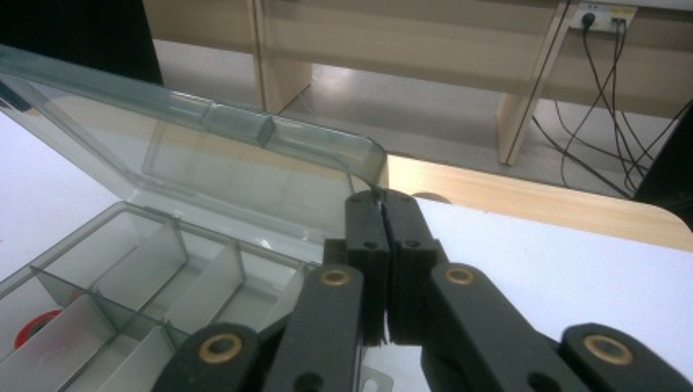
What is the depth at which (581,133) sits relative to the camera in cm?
185.7

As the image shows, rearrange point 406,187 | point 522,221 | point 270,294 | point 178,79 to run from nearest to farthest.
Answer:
point 270,294, point 522,221, point 406,187, point 178,79

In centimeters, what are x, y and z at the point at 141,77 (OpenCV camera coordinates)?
(-75.3, -43.5, 129.4)

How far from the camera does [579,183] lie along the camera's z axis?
59.65 inches

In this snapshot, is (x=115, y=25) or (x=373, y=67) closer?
(x=115, y=25)

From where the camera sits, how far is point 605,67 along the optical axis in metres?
1.253

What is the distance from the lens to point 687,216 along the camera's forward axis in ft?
3.225

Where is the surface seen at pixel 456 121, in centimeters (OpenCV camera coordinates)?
(60.2, -40.7, 193.8)

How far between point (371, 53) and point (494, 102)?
1030mm

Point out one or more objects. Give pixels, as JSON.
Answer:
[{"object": "lid", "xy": [203, 155]}]

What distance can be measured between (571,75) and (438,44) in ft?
1.662

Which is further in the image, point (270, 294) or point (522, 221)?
point (522, 221)

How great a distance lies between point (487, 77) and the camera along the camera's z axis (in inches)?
56.71

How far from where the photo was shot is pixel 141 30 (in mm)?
1201

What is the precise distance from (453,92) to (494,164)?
805mm

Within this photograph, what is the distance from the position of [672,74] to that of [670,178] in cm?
46.8

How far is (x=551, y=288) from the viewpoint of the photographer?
259 millimetres

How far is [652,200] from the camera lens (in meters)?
1.062
